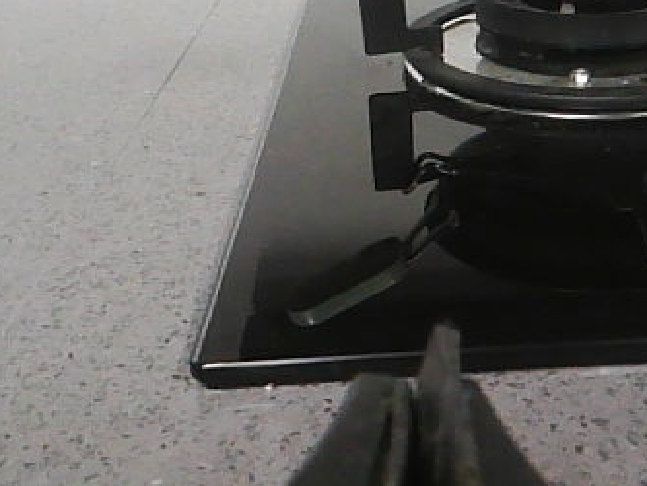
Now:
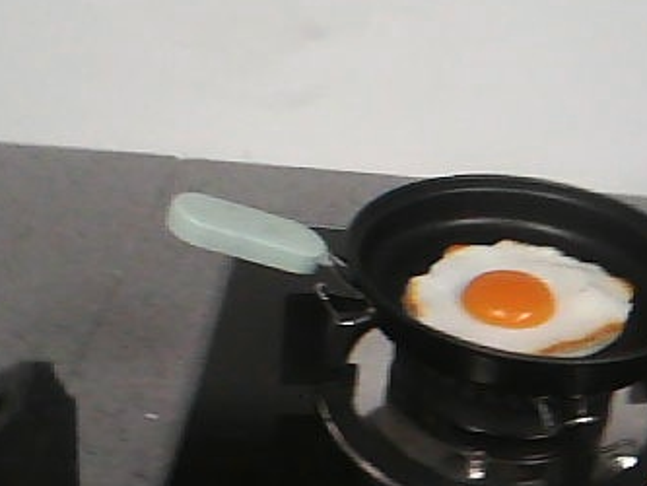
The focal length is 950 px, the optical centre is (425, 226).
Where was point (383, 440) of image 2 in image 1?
[480, 78]
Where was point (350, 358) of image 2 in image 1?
[435, 37]
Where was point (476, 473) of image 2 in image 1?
[581, 82]
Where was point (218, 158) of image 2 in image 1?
out of view
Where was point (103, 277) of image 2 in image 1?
[180, 37]
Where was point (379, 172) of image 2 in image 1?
out of view
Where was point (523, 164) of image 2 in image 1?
out of view
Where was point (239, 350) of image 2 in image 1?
[323, 60]
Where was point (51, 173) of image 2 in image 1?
out of view
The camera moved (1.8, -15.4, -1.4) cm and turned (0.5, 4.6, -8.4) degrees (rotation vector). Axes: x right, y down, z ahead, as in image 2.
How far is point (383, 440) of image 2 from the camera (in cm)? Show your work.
Match in image 1: (480, 78)
Lens distortion: small
With the camera's turn undone = (480, 78) rotated by (-0.5, -4.6, 8.4) degrees = (424, 91)
Parallax in y = 91 - 440 = -349 px
Pixels from centre = 91 - 226 = -135 px
Depth = (focal length · move down - pixels from centre · move ahead) / parallax = (950 · (-15.4) - (-135) · (-1.4)) / (-349) = (-14630 - 189) / (-349) = -14819 / (-349) = 42.5 cm
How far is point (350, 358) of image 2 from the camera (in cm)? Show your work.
Match in image 1: (435, 37)
Lens distortion: small
With the camera's turn undone = (435, 37) rotated by (-0.5, -4.6, 8.4) degrees = (386, 43)
Parallax in y = 43 - 358 = -315 px
Pixels from centre = 43 - 226 = -183 px
Depth = (focal length · move down - pixels from centre · move ahead) / parallax = (950 · (-15.4) - (-183) · (-1.4)) / (-315) = (-14630 - 256.2) / (-315) = -14886.2 / (-315) = 47.3 cm
